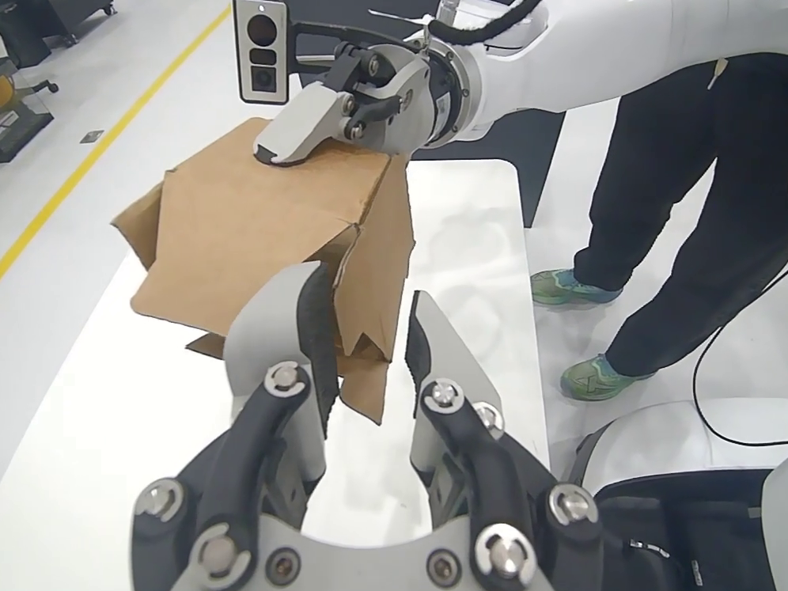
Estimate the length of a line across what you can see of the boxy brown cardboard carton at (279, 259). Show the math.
True size ≈ 13.7 cm
Edge pixels: (118, 216), (401, 292)
Apparent size = √((401 - 118)² + (292 - 216)²) = 293 px
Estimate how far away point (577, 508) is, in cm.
6.8
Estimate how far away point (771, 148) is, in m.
0.454
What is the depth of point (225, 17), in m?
2.982
